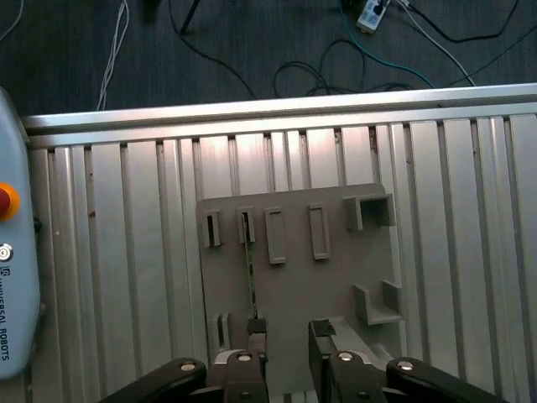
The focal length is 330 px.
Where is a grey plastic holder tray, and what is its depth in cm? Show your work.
Pixel: (321, 252)
Edge pixels: (204, 300), (392, 282)
Size in pixels = sqrt((392 - 204)^2 + (300 - 282)^2) = 189 px
Actual size ≈ 20.0 cm
Depth = focal length * actual size / size in pixels = 330 * 20.0 / 189 = 34.9 cm
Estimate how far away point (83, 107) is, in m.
1.20
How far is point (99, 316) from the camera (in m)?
0.36
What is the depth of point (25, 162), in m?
0.33
